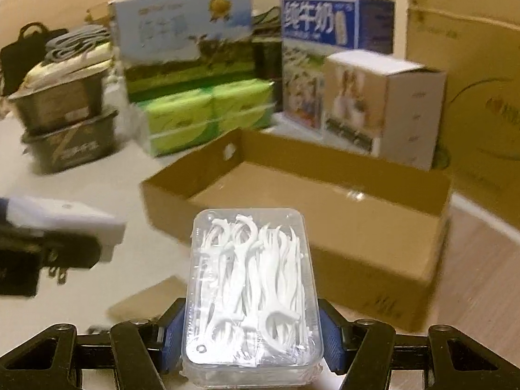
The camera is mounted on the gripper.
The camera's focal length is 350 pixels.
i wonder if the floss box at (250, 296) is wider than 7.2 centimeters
no
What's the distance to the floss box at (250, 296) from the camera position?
about 12.9 centimeters
